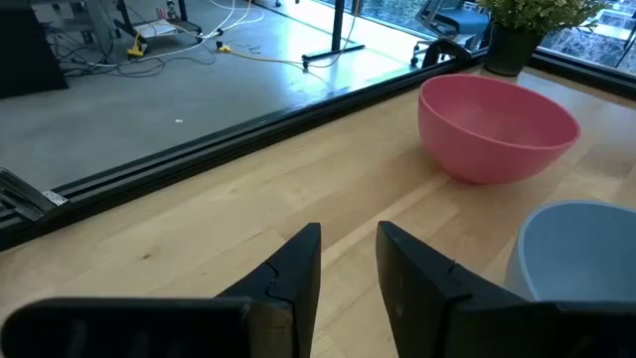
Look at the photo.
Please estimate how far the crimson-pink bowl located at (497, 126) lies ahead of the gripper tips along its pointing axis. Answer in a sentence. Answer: Ignoring sideways offset, the crimson-pink bowl located at (497, 126) is ahead of the fingertips along the gripper's axis by 287 millimeters.
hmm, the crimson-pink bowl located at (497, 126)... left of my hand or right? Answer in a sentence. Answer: To reach the crimson-pink bowl located at (497, 126), the hand has to go right.
